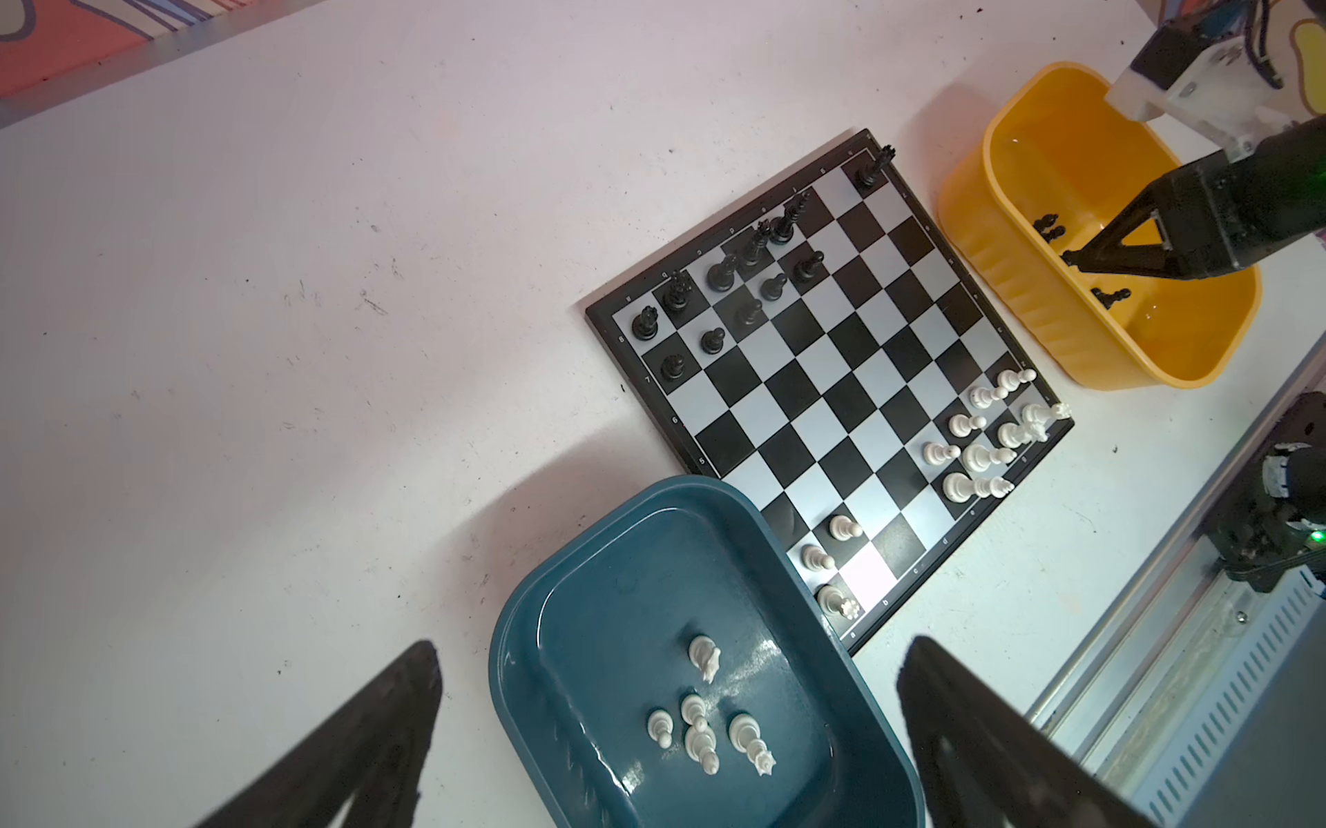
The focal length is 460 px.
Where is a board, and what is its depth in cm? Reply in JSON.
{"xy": [808, 415], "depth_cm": 33.4}
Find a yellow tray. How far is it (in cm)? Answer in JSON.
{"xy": [1065, 159], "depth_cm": 42.0}
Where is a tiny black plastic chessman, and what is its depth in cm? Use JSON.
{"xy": [646, 320], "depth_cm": 30.4}
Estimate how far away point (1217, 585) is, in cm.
38.8
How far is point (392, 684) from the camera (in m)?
0.082
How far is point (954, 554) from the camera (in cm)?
35.5
